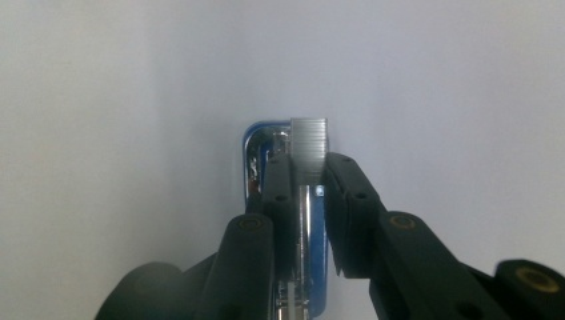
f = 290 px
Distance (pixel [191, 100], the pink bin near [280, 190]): Not in this picture.
